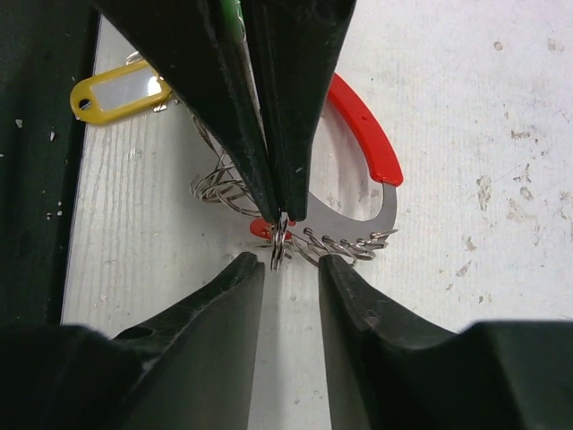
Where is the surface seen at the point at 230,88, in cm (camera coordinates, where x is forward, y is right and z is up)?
(8.1, -1.2, 2.6)

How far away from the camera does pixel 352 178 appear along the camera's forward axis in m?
0.217

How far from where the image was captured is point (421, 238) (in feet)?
0.731

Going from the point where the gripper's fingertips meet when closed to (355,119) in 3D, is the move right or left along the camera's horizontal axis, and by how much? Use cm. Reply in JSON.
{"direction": "right", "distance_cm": 3.4}

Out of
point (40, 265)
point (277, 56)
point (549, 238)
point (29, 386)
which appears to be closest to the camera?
point (29, 386)

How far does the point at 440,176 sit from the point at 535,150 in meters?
0.077

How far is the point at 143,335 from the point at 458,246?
0.660ft

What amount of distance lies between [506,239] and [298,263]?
134mm

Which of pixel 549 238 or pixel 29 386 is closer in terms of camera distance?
pixel 29 386

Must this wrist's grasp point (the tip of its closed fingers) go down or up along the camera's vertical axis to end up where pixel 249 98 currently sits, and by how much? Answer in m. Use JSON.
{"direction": "up", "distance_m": 0.044}

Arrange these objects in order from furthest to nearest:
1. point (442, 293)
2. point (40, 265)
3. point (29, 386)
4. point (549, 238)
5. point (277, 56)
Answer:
point (549, 238)
point (442, 293)
point (40, 265)
point (277, 56)
point (29, 386)

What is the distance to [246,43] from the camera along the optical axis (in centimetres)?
8.2

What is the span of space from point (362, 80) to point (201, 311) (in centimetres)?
18.2

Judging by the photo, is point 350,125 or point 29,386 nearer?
point 29,386

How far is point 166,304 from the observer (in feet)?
0.615

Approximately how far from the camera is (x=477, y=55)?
24.8 centimetres

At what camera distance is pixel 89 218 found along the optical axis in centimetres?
18.4

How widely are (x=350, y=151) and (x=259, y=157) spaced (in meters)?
0.126

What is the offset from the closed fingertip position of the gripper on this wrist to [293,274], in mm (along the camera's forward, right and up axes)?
(54, 2, -13)

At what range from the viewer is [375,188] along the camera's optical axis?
0.719ft

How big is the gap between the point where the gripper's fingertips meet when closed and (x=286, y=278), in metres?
0.055

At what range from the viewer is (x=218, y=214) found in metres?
0.198

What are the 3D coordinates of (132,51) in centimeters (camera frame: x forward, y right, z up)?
(19.8, -7.8, 8.3)

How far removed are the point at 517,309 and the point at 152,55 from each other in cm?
24.7

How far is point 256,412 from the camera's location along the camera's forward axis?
19.1 centimetres

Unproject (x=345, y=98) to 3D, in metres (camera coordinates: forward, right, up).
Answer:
(0.202, 0.031, 0.060)
